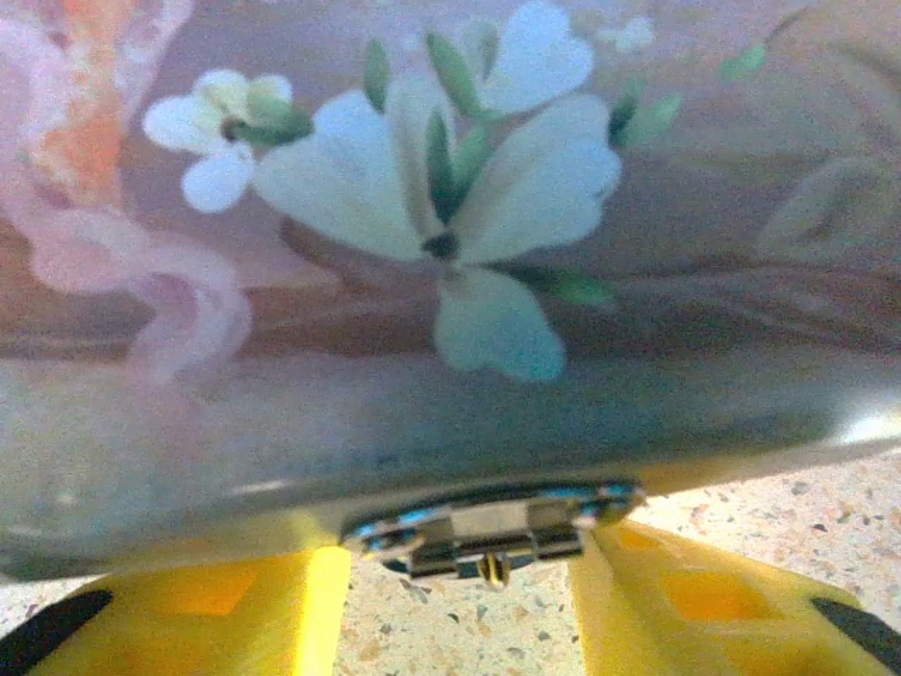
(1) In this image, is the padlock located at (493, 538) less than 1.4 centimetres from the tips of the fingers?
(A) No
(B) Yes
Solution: A
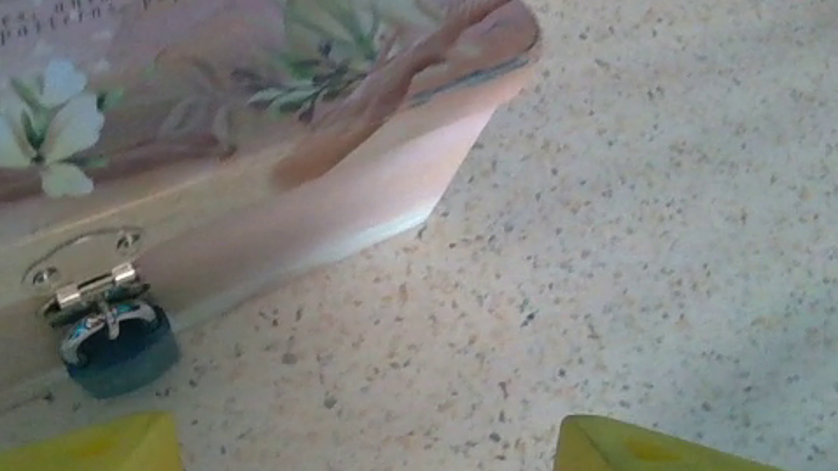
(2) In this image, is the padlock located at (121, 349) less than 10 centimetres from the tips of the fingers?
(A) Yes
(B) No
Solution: A
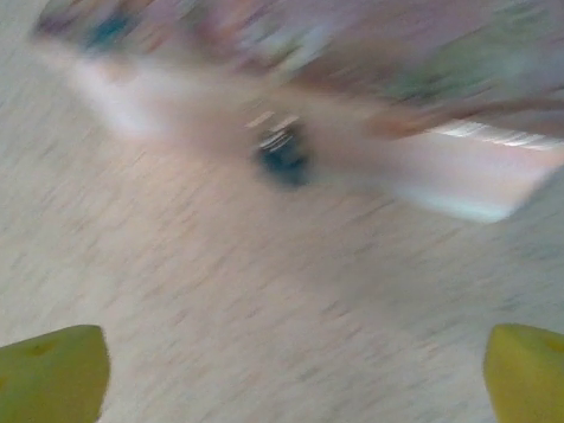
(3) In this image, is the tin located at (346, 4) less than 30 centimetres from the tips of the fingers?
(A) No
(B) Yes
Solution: B
